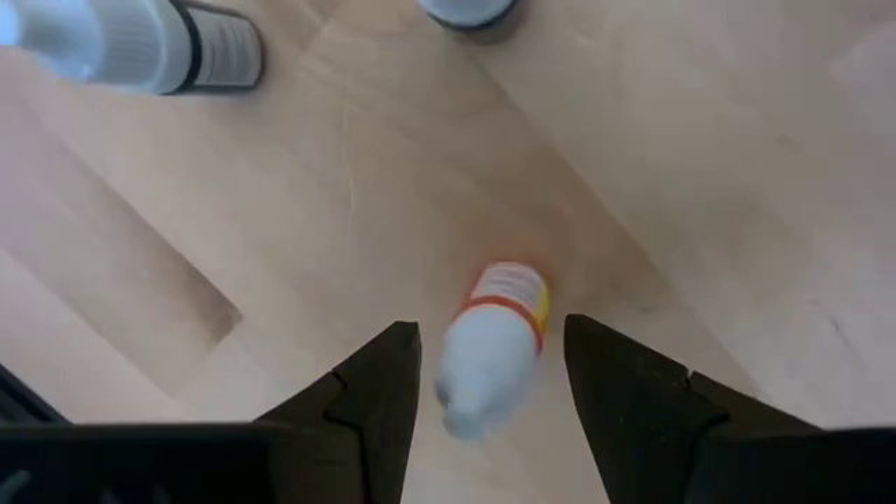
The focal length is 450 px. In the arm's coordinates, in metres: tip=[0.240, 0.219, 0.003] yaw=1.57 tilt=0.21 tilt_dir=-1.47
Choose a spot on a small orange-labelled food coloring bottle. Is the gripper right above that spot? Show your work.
Small orange-labelled food coloring bottle: at (493, 349)
Spot straight below the gripper: (494, 331)
Error right in the image ~ 0.002 m
Error up in the image ~ 0.012 m (measured in the arm's xy plane; from this camera angle, the point appears below the landing spot)
Image right, in the arm's axes = (cos(yaw), sin(yaw)) = (cos(1.57), sin(1.57)) = (0.001, 1.000)
Image up, in the arm's axes = (-sin(yaw), cos(yaw)) = (-1.000, 0.001)
Move = error right * image right + error up * image up = 0.002 * (0.001, 1.000) + 0.012 * (-1.000, 0.001) = (-0.012, 0.002) m
Goal = tip + move = (0.240, 0.219) + (-0.012, 0.002) = (0.228, 0.221) m
Length of the move = sqrt((-0.012)**2 + 0.002**2) = 0.012 m
Lined up (within 0.02 m)? 0.012 < 0.02, so yes
